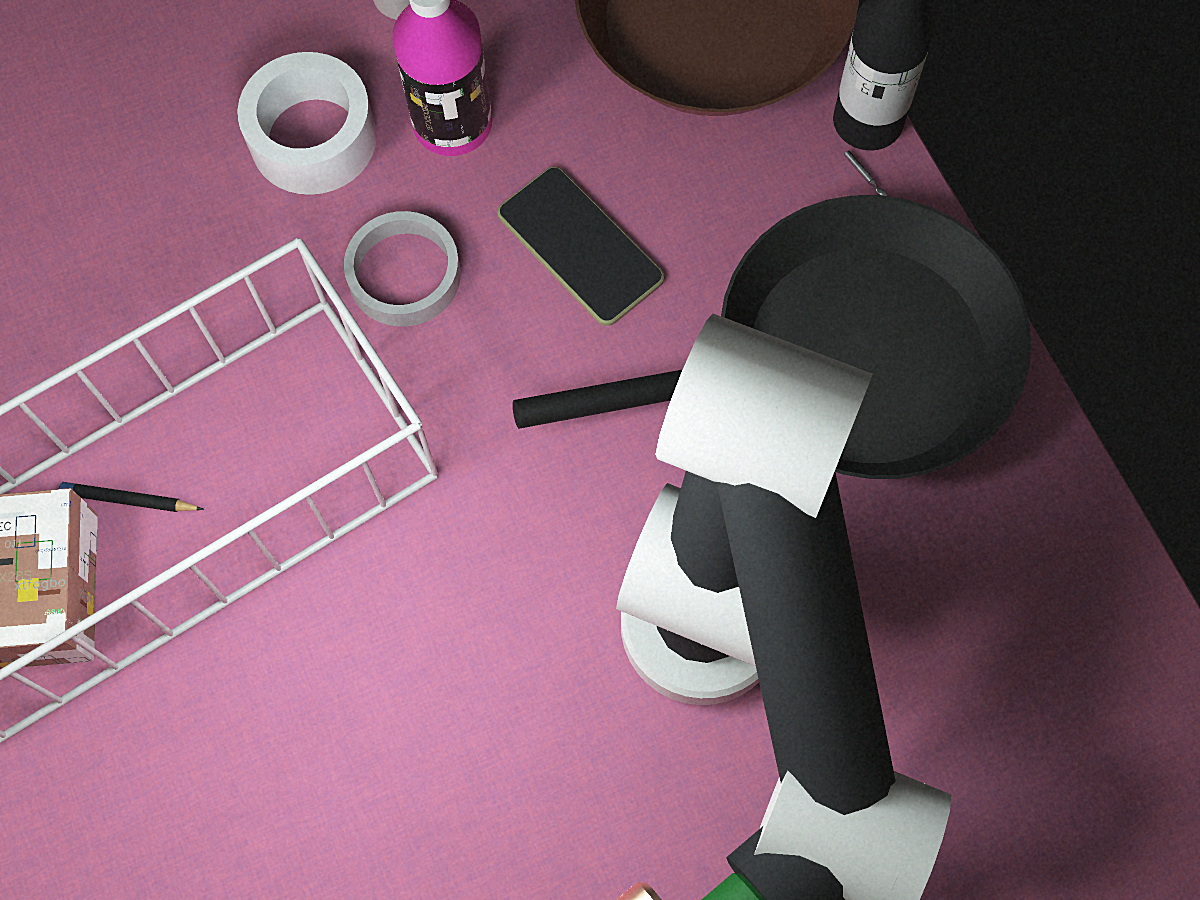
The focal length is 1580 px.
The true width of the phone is seven centimetres.
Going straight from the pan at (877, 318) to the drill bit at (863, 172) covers thirteen centimetres.
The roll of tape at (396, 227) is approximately nine centimetres in width.
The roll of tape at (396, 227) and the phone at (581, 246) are fifteen centimetres apart.
